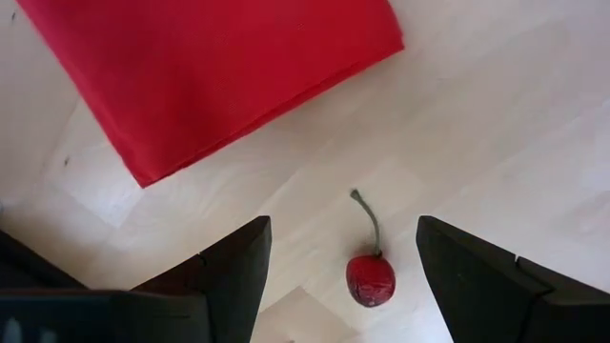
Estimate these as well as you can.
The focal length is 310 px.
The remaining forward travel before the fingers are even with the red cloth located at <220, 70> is 9 mm.
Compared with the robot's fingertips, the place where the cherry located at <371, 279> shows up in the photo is lower.
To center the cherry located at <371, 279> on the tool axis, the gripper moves 18 mm right and 35 mm down.
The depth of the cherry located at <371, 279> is 137 mm.
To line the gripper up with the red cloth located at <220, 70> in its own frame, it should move 38 mm left and 53 mm up.
